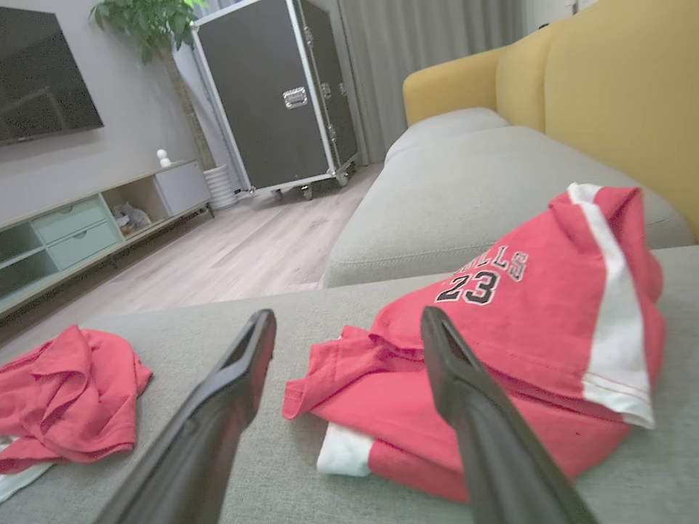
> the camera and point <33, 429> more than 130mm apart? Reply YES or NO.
YES
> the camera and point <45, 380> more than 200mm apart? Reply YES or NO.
YES
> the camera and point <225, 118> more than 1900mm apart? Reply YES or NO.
YES
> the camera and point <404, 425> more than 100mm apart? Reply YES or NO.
YES
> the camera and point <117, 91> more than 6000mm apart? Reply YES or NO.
NO
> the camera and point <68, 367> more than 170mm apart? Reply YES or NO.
YES
